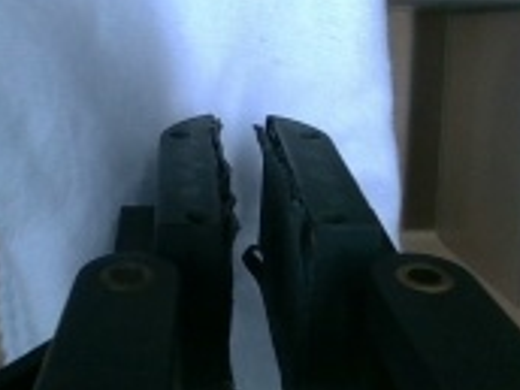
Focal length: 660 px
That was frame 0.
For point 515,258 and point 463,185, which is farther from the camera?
point 463,185
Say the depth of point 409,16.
200 millimetres
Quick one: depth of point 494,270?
183 millimetres
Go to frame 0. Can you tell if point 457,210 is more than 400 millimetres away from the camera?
no
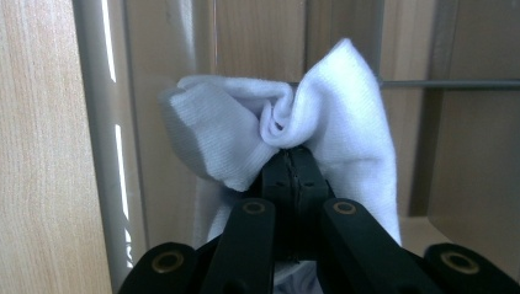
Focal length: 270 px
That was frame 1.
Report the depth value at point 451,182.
128 millimetres
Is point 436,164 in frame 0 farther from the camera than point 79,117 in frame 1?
yes
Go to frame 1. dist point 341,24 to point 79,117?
132 millimetres
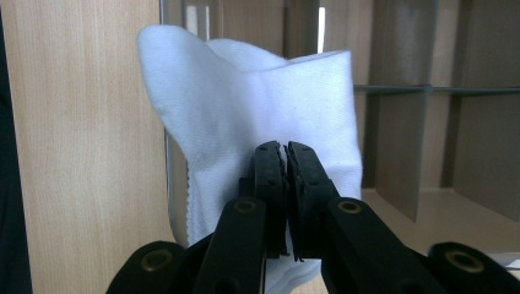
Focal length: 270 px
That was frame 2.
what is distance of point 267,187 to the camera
76 millimetres
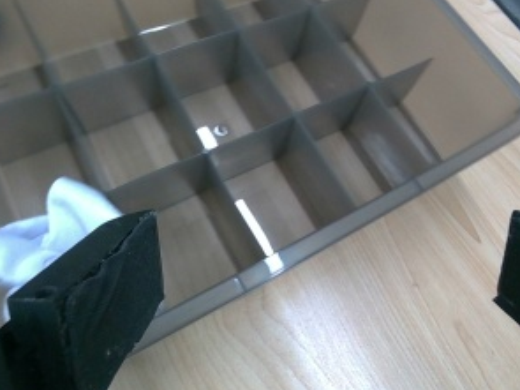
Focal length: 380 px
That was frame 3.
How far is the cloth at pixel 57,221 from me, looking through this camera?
191 millimetres
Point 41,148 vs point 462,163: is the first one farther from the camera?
yes
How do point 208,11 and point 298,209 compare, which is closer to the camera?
point 298,209
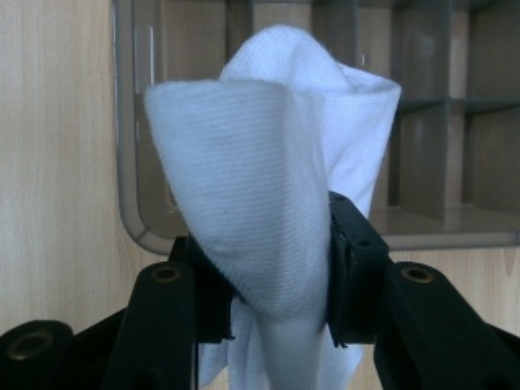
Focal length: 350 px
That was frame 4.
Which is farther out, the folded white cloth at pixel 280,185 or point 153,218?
point 153,218
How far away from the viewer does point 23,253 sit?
231 millimetres
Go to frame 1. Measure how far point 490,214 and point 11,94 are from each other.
218 millimetres
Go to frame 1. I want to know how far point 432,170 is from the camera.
139 millimetres
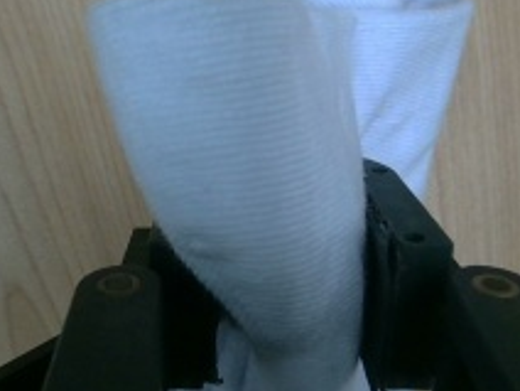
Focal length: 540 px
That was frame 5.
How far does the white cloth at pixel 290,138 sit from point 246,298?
25 millimetres
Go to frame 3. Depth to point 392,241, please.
262 millimetres
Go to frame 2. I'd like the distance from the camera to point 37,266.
200 millimetres
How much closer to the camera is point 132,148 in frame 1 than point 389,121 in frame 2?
44 millimetres
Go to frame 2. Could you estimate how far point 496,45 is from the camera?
164 millimetres
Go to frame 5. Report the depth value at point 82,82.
137 millimetres
